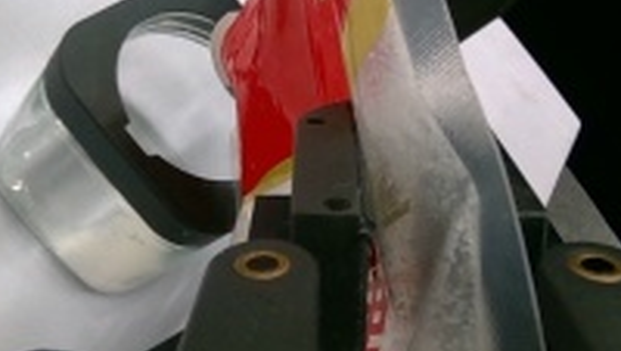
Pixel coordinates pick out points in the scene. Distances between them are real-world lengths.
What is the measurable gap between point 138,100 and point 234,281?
227 mm

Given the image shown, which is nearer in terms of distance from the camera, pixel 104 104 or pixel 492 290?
pixel 492 290

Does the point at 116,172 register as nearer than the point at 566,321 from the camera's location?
No

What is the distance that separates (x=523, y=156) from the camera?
43.7 centimetres

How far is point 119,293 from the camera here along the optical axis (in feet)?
0.807

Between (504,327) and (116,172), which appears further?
(116,172)

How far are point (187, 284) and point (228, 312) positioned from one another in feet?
0.684

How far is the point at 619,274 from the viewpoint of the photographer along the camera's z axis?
73 mm

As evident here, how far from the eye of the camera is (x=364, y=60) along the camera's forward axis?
0.327 feet

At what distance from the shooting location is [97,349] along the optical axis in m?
0.240

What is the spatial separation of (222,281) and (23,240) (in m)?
0.189

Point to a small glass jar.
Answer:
(82, 191)

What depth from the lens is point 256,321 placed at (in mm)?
66

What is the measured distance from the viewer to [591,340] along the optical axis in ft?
0.207

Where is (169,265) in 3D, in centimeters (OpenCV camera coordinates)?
(-4.5, 2.9, 21.8)

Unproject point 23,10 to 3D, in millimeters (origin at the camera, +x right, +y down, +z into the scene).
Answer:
(-114, -66, 267)

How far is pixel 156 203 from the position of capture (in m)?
0.183

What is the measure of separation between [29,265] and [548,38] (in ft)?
3.524
